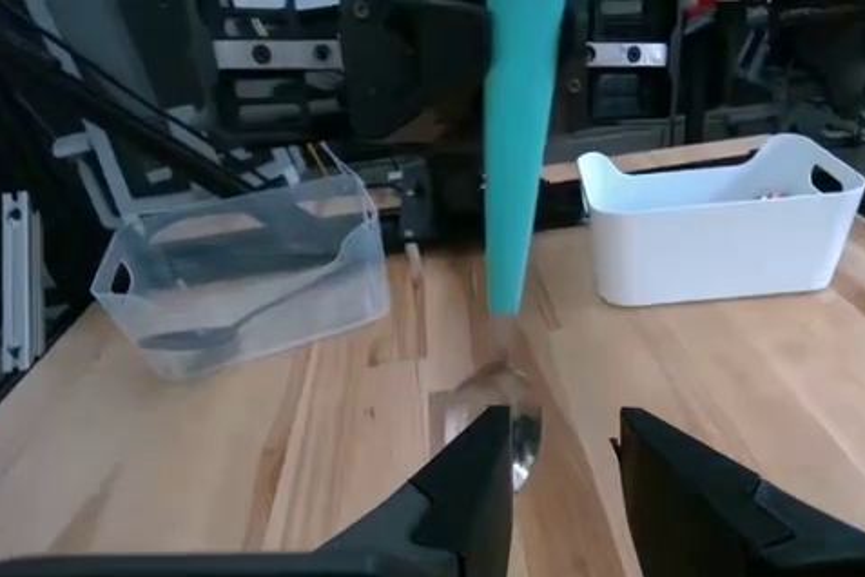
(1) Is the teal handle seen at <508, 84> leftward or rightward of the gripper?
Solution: Left.
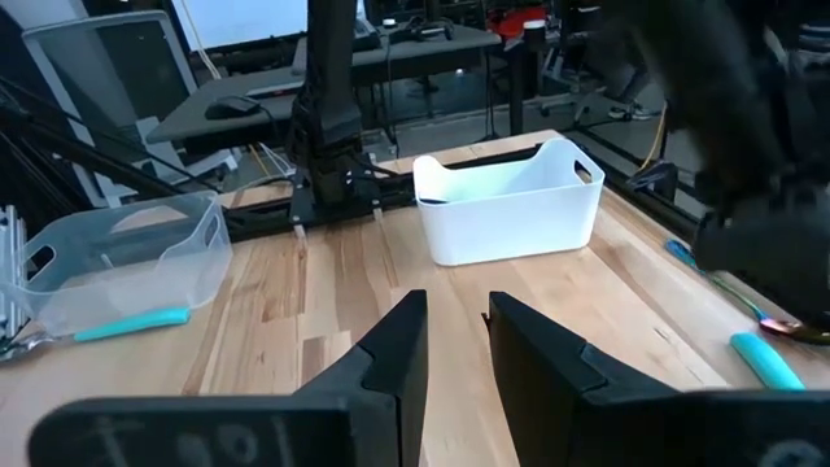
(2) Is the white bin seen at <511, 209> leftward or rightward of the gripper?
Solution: Right.
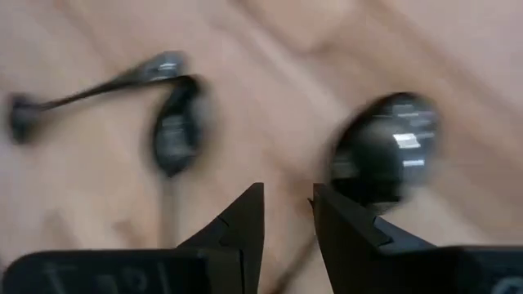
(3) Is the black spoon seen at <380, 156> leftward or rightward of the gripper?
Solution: Right.
